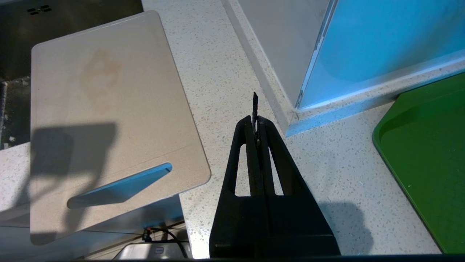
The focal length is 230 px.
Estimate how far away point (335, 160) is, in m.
0.333
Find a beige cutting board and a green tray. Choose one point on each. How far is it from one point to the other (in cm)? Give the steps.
Beige cutting board: at (113, 126), depth ~ 36.5 cm
Green tray: at (419, 134), depth ~ 34.0 cm
Gap across the image ~ 46.1 cm
Depth gap = 36.5 - 34.0 = 2.5 cm
Straight-line distance = sqrt(gap across the image**2 + depth gap**2) = sqrt(46.1**2 + 2.5**2) = 46.2 cm
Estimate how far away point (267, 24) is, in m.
0.320
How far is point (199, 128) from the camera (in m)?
0.362
